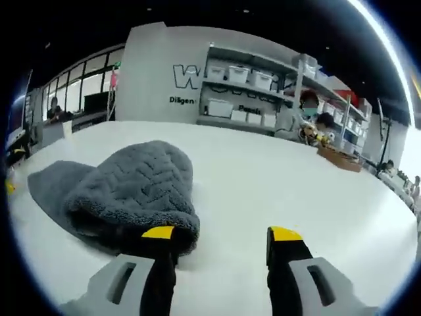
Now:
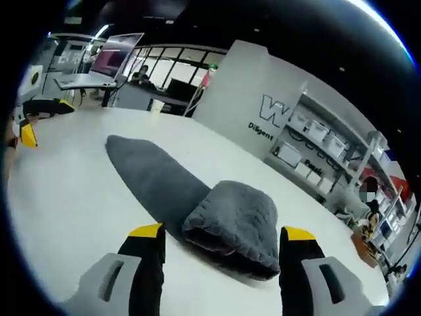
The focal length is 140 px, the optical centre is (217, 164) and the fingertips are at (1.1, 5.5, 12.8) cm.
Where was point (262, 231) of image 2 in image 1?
[149, 183]
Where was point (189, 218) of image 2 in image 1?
[63, 205]
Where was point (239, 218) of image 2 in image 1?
[116, 181]
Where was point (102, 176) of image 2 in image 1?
out of view
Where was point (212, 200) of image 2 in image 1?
[88, 175]
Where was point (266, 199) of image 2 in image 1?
[157, 145]
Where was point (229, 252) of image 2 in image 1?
[117, 229]
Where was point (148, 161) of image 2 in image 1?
[56, 177]
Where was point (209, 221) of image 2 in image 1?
[75, 196]
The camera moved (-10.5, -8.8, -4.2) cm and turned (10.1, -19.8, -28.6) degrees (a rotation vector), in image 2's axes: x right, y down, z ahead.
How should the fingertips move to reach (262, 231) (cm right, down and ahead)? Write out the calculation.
Match in image 1: (149, 183)
Lens distortion: too large to triangulate
Estimated depth ≈ 20.0 cm
Right of the camera ≈ 7.3 cm
Down from the camera ≈ 10.9 cm
From the fingertips = (right, down, depth) − fingertips = (7.3, 10.9, 20.0) − (1.1, 5.5, 12.8) = (6.2, 5.4, 7.2) cm
Is that point where the fingertips would close? no
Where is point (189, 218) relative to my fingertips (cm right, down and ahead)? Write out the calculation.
Match in image 1: (63, 205)
Lens distortion: too large to triangulate
Estimated depth ≈ 17.3 cm
Right of the camera ≈ -3.8 cm
Down from the camera ≈ 7.3 cm
From the fingertips = (right, down, depth) − fingertips = (-3.8, 7.3, 17.3) − (1.1, 5.5, 12.8) = (-4.9, 1.8, 4.5) cm
Is that point where the fingertips would close? no
